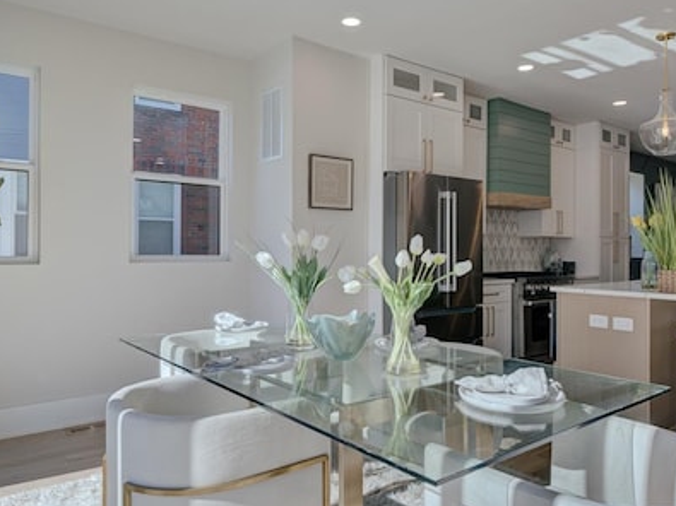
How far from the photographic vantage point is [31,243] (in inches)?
148

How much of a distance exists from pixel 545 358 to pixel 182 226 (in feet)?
12.8

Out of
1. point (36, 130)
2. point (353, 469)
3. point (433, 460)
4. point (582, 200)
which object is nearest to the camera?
point (433, 460)

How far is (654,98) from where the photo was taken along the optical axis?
5460mm

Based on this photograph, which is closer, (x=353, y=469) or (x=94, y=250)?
(x=353, y=469)

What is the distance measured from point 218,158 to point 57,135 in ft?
3.83

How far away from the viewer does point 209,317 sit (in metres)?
4.43

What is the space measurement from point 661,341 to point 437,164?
2.23 meters

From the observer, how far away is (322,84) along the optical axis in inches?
169

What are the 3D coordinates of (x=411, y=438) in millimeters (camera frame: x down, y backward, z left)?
(414, -1255, -166)

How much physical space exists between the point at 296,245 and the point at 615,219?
18.7 feet

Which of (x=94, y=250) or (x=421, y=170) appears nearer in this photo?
(x=94, y=250)

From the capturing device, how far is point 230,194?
4.56 m

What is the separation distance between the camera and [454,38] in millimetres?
4042

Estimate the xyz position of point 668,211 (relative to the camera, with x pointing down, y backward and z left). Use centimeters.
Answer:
(-27, -355, -214)

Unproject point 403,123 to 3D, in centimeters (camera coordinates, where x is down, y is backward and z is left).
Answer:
(-106, -462, -54)

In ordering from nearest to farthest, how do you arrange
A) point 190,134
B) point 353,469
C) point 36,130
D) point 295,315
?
point 353,469 → point 295,315 → point 36,130 → point 190,134

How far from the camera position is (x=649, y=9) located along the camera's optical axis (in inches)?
136

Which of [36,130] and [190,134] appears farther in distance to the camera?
[190,134]

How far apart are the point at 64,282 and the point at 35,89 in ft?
4.17

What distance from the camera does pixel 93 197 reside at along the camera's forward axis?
394 centimetres

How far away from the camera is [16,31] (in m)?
3.68

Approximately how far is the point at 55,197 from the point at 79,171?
230 millimetres
